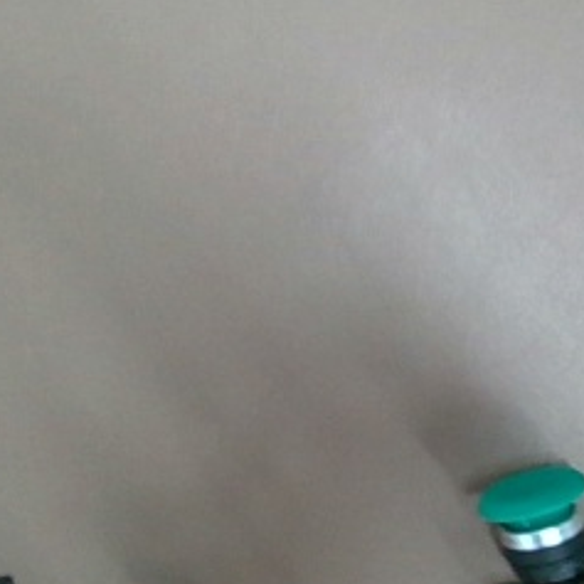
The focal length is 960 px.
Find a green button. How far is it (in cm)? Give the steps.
Pixel: (528, 501)
Edge pixels: (527, 468), (540, 529)
Size in pixels = √((540 − 527)² + (529 − 468)²) = 62 px
Physical size ≈ 2.0 cm
Distance from the camera = focal length × physical size ÷ size in pixels = 960 × 2.0 ÷ 62 = 31.0 cm
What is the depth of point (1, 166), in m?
0.359
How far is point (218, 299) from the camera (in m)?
0.352
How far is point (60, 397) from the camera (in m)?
0.356
